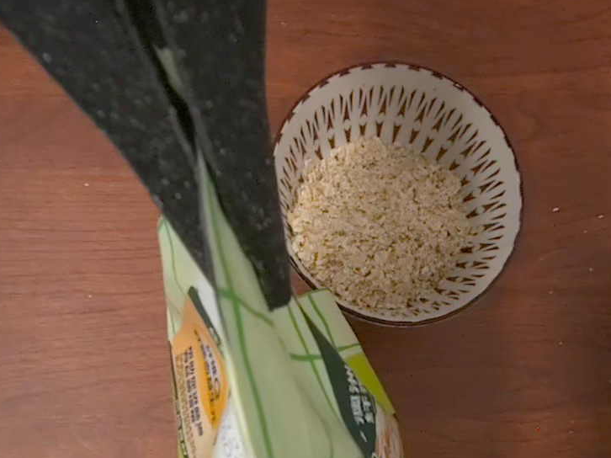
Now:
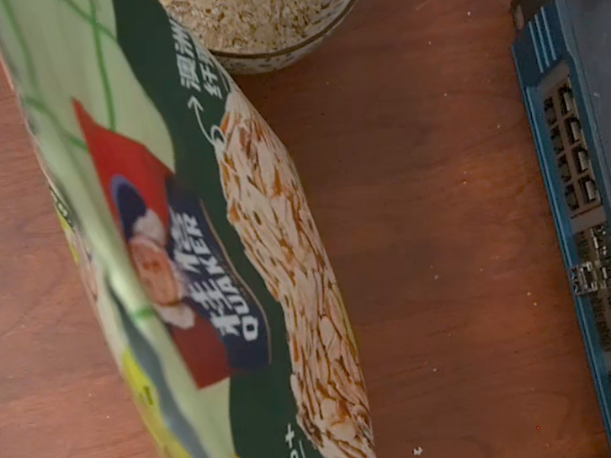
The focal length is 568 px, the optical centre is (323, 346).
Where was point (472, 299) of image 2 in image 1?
out of view
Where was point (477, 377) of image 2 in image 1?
out of view
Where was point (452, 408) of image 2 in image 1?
out of view
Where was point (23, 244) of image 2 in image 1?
[147, 428]
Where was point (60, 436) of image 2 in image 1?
out of view
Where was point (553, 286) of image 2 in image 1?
out of view
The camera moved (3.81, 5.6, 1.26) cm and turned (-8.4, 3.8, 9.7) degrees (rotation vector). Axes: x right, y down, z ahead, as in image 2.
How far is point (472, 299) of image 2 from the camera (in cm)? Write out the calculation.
In image 1: out of view, so can't triangulate
Estimated depth ≈ 29.3 cm
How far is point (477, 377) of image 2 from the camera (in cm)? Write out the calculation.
In image 1: out of view, so can't triangulate
Estimated depth ≈ 29.2 cm
